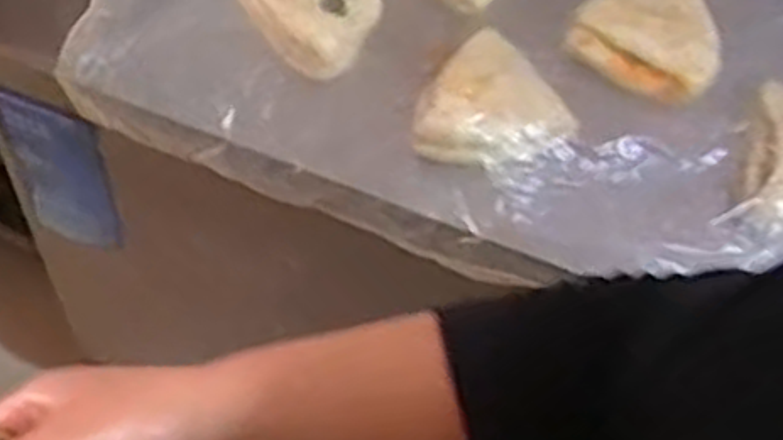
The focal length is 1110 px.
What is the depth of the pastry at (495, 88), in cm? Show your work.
Edge pixels: (422, 156), (529, 60)
Real size: about 8.9 cm
Apparent size = sqrt((529 - 422)^2 + (156 - 60)^2) = 144 px
Depth = focal length * real size / apparent size = 1110 * 8.9 / 144 = 68.6 cm
